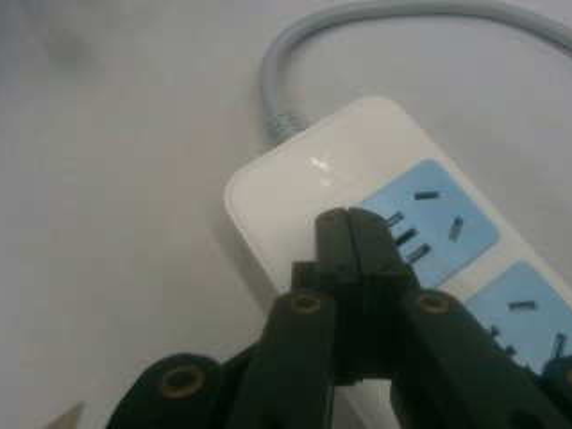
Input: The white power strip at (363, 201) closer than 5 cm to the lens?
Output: no
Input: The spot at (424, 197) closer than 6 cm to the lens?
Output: no
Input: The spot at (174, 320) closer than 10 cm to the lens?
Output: no
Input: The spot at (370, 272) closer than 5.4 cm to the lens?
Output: no
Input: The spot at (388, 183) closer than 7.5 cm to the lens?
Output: no
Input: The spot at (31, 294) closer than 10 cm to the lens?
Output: no
